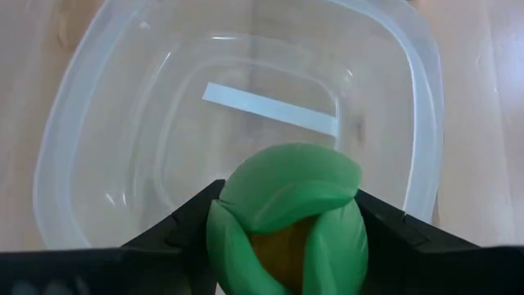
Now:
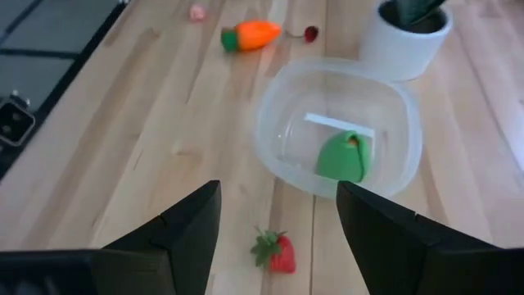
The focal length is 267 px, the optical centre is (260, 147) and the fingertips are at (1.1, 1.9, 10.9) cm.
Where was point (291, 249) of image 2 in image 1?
out of view
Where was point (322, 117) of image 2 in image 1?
[239, 93]
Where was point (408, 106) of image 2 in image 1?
[412, 66]
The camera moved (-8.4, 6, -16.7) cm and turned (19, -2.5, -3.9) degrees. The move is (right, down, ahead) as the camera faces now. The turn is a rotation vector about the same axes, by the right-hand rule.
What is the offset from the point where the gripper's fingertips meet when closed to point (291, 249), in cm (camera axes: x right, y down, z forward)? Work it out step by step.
In image 1: out of view, so can't triangulate
Depth: about 23.9 cm
Right of the camera = (x - centre x) * depth / focal length = (291 - 260) * 23.9 / 267 = 2.8 cm
Down from the camera = (y - centre y) * depth / focal length = (249 - 147) * 23.9 / 267 = 9.1 cm
From the fingertips = (right, down, depth) - fingertips = (2.8, 9.1, 23.9) - (1.1, 1.9, 10.9) = (1.7, 7.2, 13.0) cm
Between the fingers? no
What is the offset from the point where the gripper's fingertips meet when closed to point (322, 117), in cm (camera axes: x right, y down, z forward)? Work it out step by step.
In image 1: (239, 93)
Lens distortion: small
Corrected for the turn = (239, 93) rotated by (-19, 2.5, 3.9) degrees = (252, 182)
Disparity in x = 252 - 322 = -70 px
Pixels from centre = 252 - 260 = -8 px
Depth = (focal length * move right - pixels from centre * move ahead) / disparity = (267 * (-8.4) - (-8) * (-16.7)) / (-70) = (-2242.8 - 133.6) / (-70) = -2376.4 / (-70) = 33.9 cm
Right of the camera = (x - centre x) * depth / focal length = (322 - 260) * 33.9 / 267 = 7.9 cm
Down from the camera = (y - centre y) * depth / focal length = (117 - 147) * 33.9 / 267 = -3.8 cm
From the fingertips = (right, down, depth) - fingertips = (7.9, -3.8, 33.9) - (1.1, 1.9, 10.9) = (6.8, -5.7, 23.0) cm
Between the fingers? no
